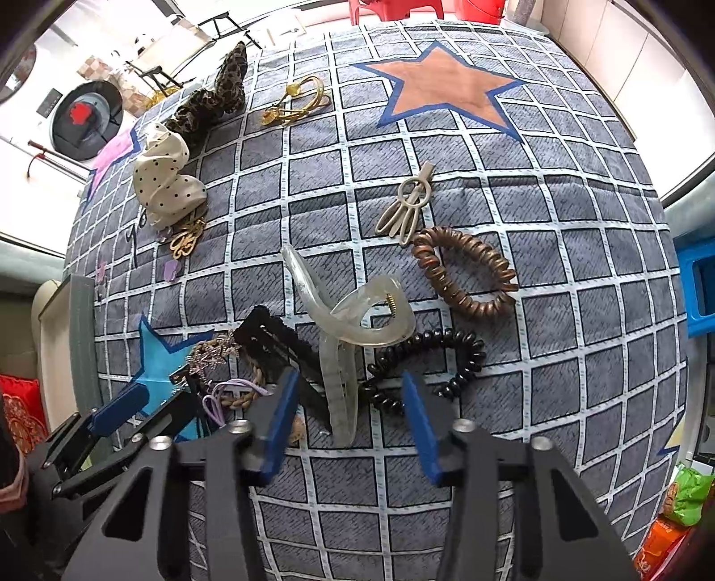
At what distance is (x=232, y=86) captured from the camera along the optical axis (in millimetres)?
156

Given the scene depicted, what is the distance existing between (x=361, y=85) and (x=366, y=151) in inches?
3.19

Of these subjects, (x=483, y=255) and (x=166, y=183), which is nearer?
(x=483, y=255)

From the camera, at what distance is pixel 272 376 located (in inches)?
5.89

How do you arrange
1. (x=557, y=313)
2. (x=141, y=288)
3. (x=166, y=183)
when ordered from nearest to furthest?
1. (x=557, y=313)
2. (x=166, y=183)
3. (x=141, y=288)

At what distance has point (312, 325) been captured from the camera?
0.15 m

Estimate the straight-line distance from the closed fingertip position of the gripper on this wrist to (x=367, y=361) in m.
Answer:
0.02

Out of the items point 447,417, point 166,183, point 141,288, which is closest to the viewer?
point 447,417

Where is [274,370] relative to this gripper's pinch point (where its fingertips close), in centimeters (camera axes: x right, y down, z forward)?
(-4.4, 0.1, 2.0)

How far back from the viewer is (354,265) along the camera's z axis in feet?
0.50

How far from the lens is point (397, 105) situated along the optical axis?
166 mm

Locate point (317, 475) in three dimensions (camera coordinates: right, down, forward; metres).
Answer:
(-0.020, 0.101, 0.139)

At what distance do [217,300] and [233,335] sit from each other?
3.4 centimetres

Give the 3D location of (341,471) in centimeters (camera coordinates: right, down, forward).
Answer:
(-0.5, 9.5, 13.7)

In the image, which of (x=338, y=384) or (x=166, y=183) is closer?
(x=338, y=384)

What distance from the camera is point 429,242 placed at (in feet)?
0.43

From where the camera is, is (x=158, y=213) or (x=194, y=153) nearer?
(x=158, y=213)

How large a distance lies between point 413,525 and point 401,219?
18.4 centimetres

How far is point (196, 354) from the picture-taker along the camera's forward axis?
0.16 metres

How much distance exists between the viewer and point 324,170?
0.17 metres

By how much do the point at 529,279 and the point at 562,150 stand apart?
0.384 feet

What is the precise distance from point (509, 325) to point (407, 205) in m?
0.09

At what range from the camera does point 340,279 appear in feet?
0.51

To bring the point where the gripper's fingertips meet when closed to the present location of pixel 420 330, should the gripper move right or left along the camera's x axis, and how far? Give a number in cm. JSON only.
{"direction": "right", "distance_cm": 3.6}

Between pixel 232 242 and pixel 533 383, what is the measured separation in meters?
0.21

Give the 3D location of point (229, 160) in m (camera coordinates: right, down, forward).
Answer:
(-0.100, -0.119, 0.189)

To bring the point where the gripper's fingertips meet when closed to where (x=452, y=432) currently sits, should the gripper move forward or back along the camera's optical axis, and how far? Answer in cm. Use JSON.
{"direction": "back", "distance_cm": 5.7}
